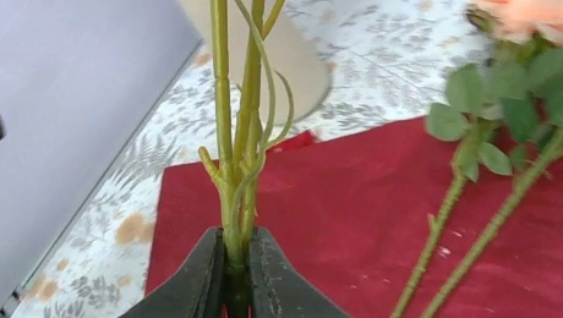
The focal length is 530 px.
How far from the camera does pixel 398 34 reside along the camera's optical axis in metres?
0.628

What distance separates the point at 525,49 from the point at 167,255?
40.1 cm

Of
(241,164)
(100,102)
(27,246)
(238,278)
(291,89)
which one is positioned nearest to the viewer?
(238,278)

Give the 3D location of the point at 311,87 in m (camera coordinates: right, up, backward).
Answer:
(0.032, 0.080, -0.603)

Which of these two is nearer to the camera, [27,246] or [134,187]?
[134,187]

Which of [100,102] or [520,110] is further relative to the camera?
[100,102]

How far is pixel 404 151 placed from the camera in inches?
20.26

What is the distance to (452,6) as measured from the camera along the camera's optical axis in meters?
0.610

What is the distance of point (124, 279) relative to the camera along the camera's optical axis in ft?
2.004

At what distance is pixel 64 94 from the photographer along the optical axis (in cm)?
79.6

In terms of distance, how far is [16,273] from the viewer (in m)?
0.769

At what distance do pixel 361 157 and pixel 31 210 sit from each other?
0.538 meters

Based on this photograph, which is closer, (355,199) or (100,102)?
(355,199)

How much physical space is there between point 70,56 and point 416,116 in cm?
53.8

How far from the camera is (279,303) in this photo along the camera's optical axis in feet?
0.291

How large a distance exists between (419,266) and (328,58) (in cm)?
32.3

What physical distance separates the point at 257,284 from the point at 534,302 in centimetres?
33.8

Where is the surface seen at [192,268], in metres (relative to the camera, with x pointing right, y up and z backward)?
(-0.018, -0.023, -0.108)

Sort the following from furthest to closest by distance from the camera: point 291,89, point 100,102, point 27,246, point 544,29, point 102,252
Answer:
1. point 100,102
2. point 27,246
3. point 102,252
4. point 291,89
5. point 544,29

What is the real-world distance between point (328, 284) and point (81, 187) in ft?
1.700

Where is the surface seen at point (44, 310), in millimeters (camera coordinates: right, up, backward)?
(-306, -195, -654)

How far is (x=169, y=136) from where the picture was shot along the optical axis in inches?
29.38

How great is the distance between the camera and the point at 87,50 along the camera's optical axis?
81.3 centimetres
